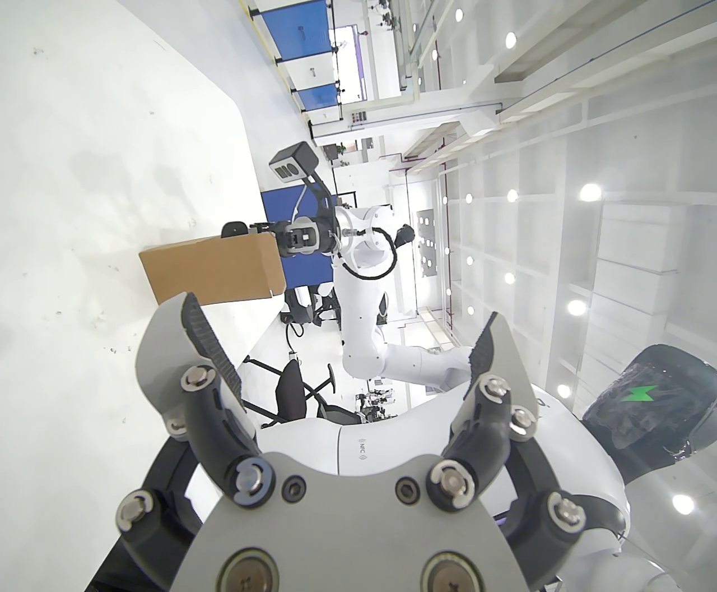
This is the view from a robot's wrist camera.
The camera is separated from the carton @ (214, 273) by 1.1 ft.
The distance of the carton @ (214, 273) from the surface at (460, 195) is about 25.3 ft.
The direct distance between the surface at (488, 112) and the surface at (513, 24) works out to 4.6 ft.
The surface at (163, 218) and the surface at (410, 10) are 25.7 ft apart.
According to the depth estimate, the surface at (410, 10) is 16.9 ft from the camera.
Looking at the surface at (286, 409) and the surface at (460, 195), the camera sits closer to the surface at (286, 409).
